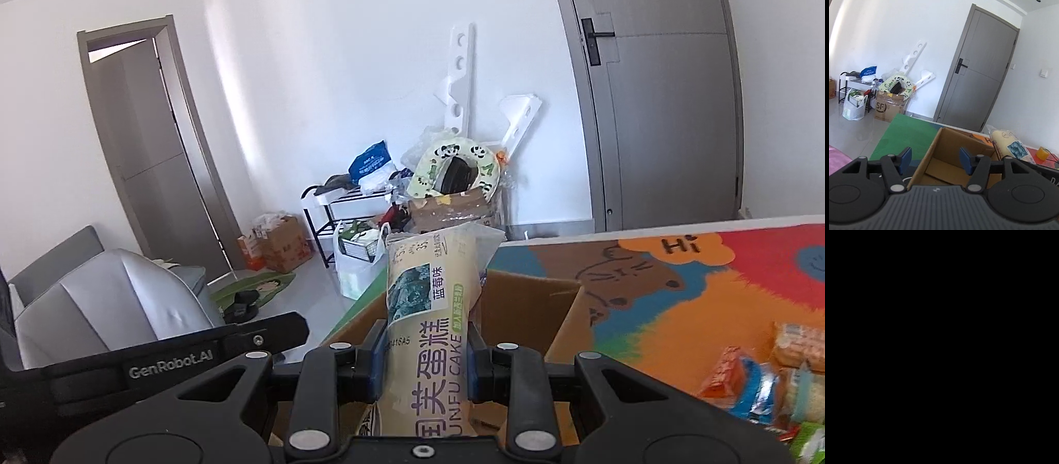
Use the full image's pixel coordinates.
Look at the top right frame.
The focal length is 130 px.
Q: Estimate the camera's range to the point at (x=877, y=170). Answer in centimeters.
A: Roughly 8 centimeters from the viewpoint.
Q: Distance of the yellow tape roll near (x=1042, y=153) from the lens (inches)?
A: I'd estimate 22 inches.
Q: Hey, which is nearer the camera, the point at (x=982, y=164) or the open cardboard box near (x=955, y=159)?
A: Should be the point at (x=982, y=164).
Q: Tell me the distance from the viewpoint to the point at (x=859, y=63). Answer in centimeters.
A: The camera is 159 centimeters from the point at (x=859, y=63).
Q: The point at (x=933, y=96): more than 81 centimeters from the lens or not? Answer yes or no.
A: yes
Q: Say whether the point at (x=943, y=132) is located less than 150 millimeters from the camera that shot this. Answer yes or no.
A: no
